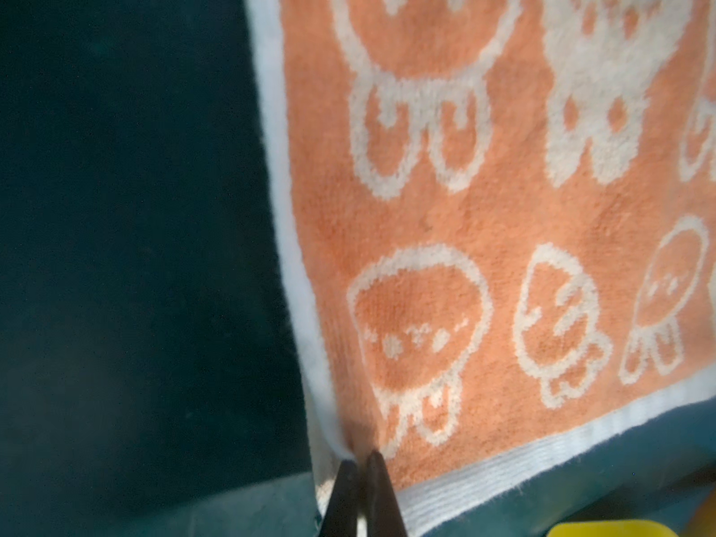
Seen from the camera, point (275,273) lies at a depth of 79 millimeters.
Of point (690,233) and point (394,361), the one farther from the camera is point (690,233).
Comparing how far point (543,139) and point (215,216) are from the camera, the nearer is point (215,216).
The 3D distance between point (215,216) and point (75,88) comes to 31 millimeters.
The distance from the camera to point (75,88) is 58 millimeters.
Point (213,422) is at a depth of 82 millimeters.
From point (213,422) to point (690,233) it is 192 millimeters.
